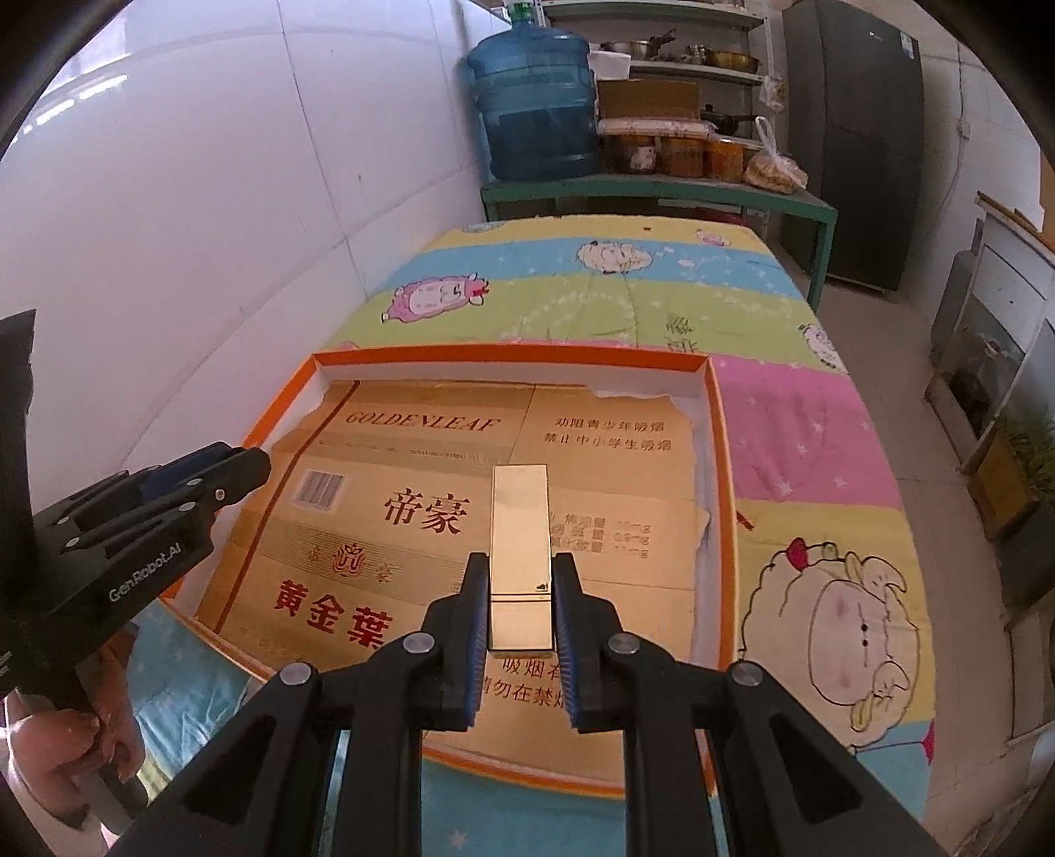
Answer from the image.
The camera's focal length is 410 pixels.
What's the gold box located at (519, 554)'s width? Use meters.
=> 0.018
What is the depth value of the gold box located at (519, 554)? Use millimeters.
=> 117
